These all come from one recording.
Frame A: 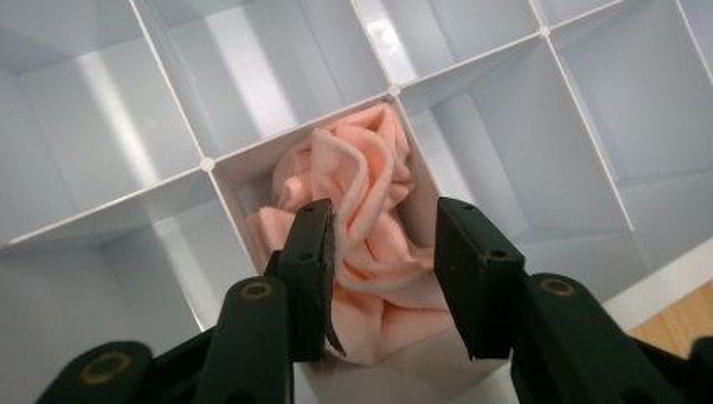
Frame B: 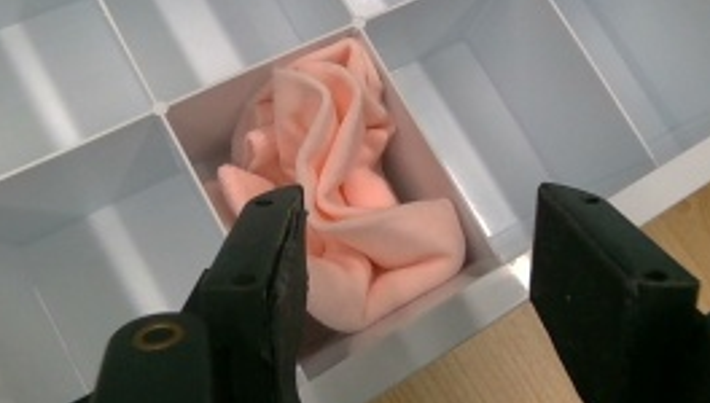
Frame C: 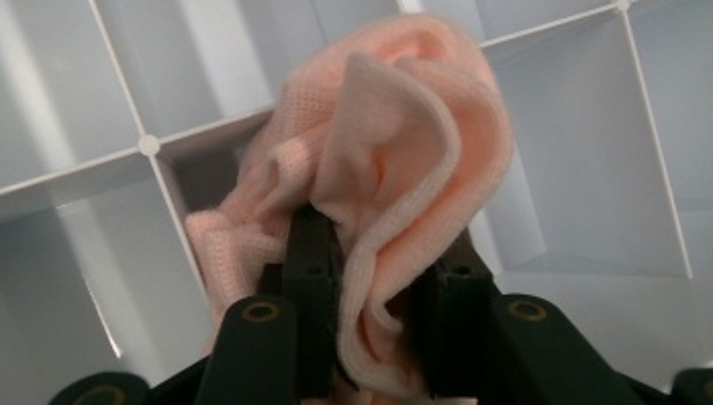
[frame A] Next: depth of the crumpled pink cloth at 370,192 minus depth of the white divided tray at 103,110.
-3.5 centimeters
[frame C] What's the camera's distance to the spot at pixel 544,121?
15.2 centimeters
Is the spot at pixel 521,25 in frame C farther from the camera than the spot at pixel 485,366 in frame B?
No
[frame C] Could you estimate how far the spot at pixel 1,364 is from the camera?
11.9 centimeters
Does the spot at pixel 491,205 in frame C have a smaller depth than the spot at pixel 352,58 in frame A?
No
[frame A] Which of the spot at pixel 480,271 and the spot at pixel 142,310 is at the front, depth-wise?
The spot at pixel 480,271
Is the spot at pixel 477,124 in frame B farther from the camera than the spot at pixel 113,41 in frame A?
Yes
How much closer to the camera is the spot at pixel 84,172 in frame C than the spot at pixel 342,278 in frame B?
7.0 centimeters
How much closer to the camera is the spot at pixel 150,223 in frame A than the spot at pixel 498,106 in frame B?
8.4 centimeters
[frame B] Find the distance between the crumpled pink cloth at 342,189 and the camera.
16.6 centimeters
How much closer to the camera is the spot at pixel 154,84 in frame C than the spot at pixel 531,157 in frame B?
9.3 centimeters
